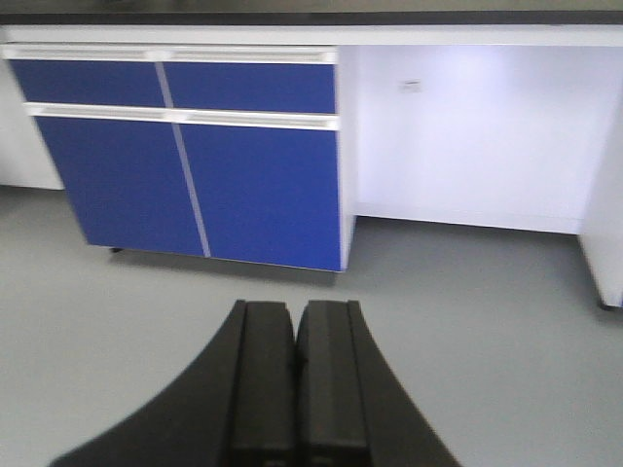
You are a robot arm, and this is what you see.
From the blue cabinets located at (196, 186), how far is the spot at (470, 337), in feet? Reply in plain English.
The real-world distance between the blue cabinets located at (196, 186) and the spot at (470, 337) is approximately 2.6 ft.
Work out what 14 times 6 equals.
14 times 6 equals 84.
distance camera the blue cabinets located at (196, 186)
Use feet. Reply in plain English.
From the viewpoint of this photo, the blue cabinets located at (196, 186) is 4.0 ft away.
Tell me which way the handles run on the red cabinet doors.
The doors are blue, not red; their handles run horizontally.
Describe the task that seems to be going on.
No clear task; the gripper isn't holding or touching anything.
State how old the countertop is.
Can't tell from the photo.
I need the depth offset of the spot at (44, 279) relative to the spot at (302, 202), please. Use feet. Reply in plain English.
Behind the spot at (302, 202), at a greater camera distance, sits the spot at (44, 279), by 1.1 ft.
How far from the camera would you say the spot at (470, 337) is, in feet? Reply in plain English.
The spot at (470, 337) is at a depth of 4.0 ft.
